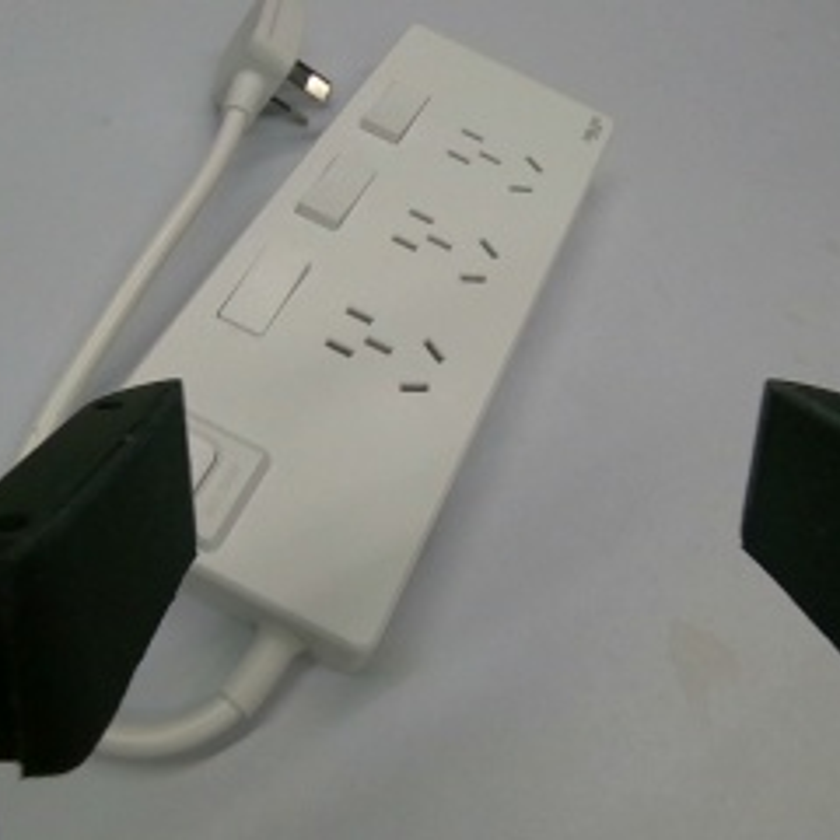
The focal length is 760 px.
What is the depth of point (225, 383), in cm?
19.6
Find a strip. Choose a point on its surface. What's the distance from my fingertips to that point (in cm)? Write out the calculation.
Where the fingertips would meet: at (488, 433), depth: about 11.2 cm
Strip: at (379, 330), depth: about 21.3 cm
Forward = object depth - fingertip depth = 21.3 - 11.2 = 10.1 cm
Right of the fingertips: about -2.1 cm
Down from the fingertips: about -2.7 cm
Distance = sqrt(forward^2 + right^2 + down^2) = sqrt(10.1^2 + (-2.1)^2 + (-2.7)^2) = 10.7 cm
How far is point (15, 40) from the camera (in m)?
0.27
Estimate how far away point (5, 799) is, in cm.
16.6
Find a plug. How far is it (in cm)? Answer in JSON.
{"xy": [274, 54], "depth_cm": 24.7}
